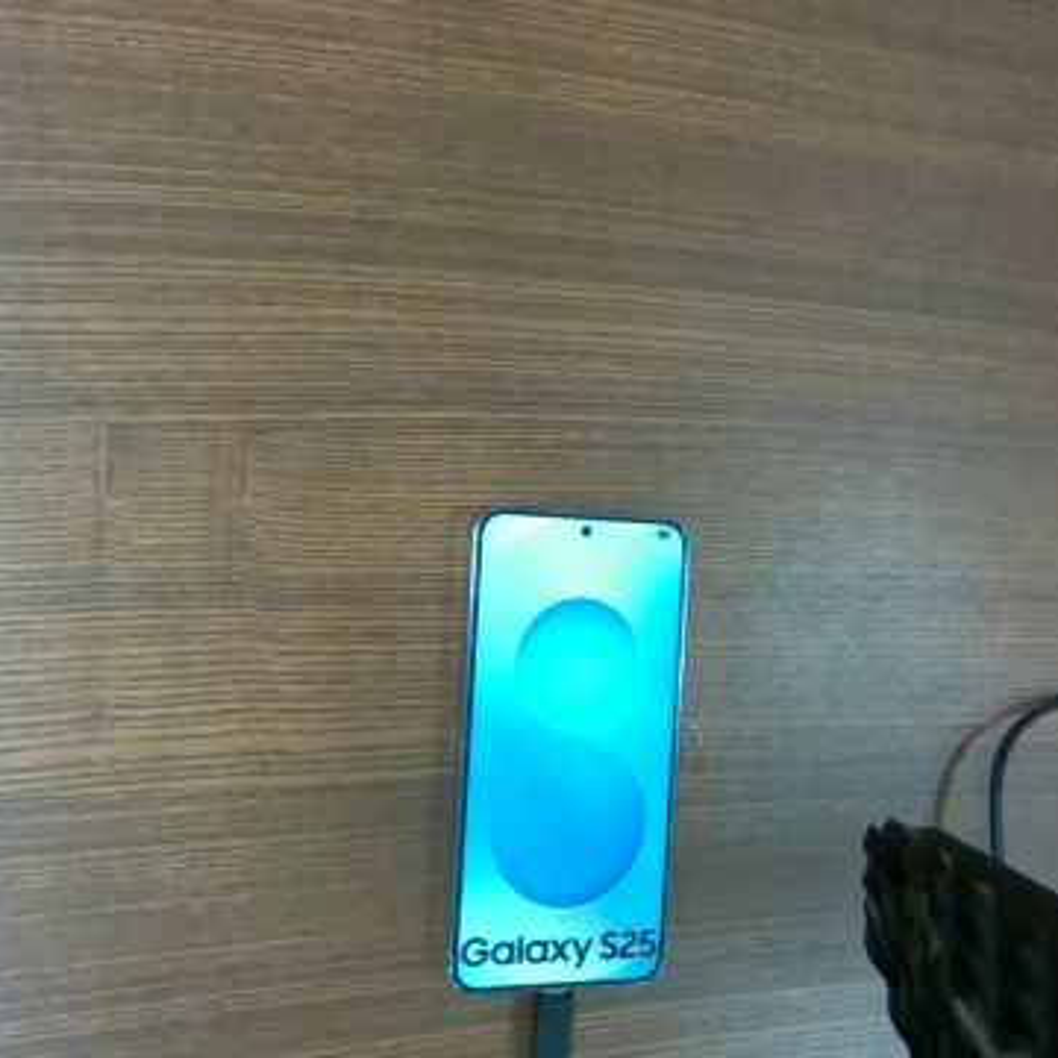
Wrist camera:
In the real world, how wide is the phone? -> 6.8 centimeters.
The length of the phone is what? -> 14.5 centimeters.
